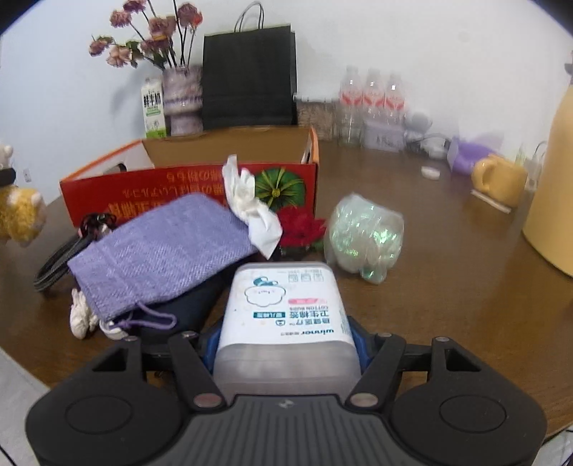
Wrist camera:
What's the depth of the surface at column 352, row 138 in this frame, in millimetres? 614 millimetres
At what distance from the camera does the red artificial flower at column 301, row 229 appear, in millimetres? 213 millimetres
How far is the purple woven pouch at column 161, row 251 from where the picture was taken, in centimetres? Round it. 17 centimetres
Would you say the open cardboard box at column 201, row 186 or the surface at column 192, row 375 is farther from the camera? The open cardboard box at column 201, row 186
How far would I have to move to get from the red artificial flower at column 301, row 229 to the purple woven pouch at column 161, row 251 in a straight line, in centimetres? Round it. 11 centimetres
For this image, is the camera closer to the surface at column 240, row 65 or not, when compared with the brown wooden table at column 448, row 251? No
